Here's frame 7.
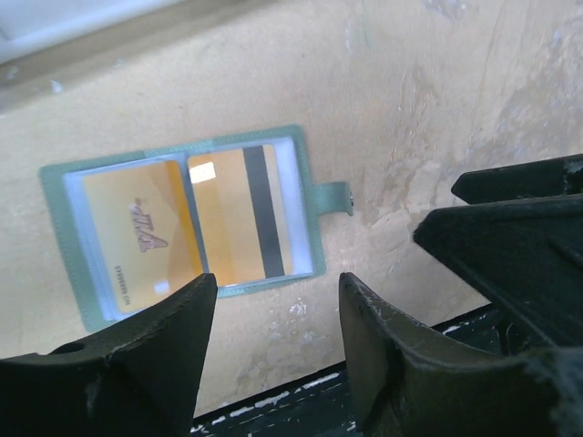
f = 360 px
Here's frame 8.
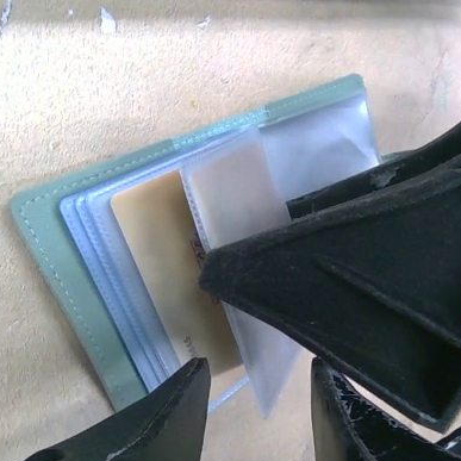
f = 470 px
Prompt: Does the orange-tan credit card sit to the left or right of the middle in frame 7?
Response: left

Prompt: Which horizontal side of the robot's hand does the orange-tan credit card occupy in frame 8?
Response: left

